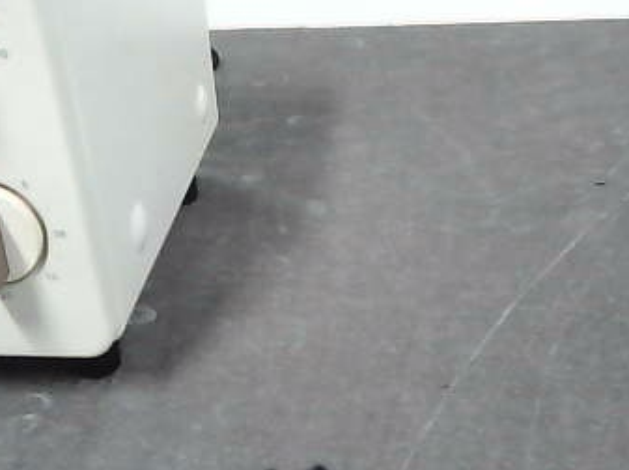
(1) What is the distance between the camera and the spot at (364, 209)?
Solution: Roughly 43.5 centimeters.
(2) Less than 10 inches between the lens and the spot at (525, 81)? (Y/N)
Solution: N
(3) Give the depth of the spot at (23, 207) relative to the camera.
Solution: About 25.9 centimeters.
